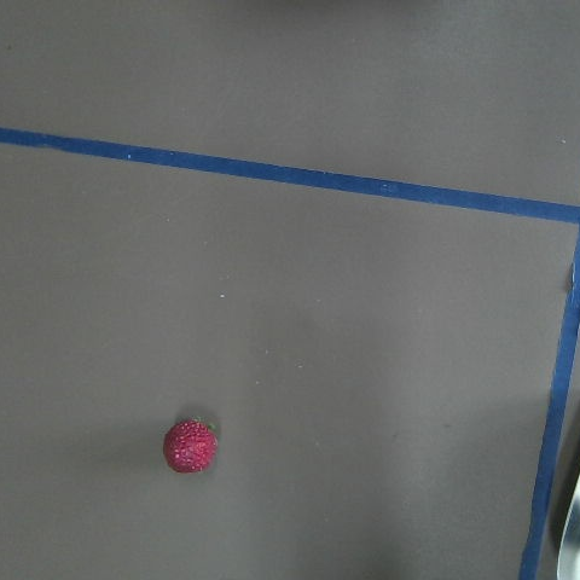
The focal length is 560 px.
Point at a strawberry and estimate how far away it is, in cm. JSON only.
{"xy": [189, 441], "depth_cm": 33.4}
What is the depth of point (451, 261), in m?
0.337
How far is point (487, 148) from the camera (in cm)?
33.2
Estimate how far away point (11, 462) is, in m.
0.370
